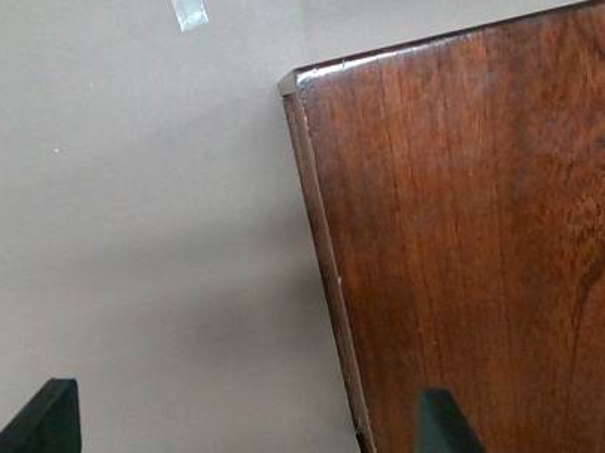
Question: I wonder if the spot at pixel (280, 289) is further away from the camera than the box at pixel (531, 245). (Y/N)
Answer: Y

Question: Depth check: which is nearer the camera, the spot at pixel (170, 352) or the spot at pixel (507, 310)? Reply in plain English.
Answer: That's the spot at pixel (507, 310).

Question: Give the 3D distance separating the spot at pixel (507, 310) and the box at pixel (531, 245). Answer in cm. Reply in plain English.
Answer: Around 4 centimetres, point to point.

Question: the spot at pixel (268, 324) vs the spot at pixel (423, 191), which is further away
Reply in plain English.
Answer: Looks like the spot at pixel (268, 324).

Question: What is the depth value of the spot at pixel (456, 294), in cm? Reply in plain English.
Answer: Roughly 32 centimetres from the viewpoint.

